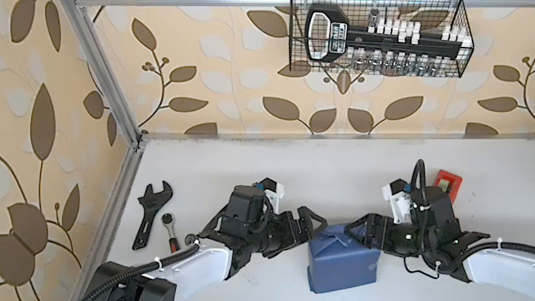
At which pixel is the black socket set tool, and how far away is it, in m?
(381, 46), 0.869 m
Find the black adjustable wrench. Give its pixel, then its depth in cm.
(152, 200), 108.0 cm
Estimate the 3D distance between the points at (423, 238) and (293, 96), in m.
0.570
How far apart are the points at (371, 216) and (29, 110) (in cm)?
68.5
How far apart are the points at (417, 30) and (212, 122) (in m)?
0.636
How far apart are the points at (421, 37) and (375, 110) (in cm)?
38.1
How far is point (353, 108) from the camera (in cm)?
119.7
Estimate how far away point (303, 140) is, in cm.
123.4
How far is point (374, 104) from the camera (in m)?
1.180
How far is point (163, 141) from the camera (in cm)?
122.4
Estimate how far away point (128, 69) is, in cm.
110.3
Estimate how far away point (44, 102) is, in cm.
88.3
